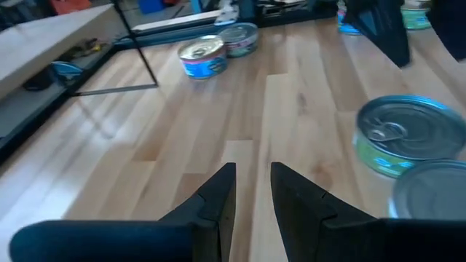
If the goal is to get the silver lid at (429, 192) farther from the photo's vertical midline, should I tap its right or left side?
Answer: left
Mirror this picture across its vertical midline: is the silver lid now right or left of centre?
Answer: left
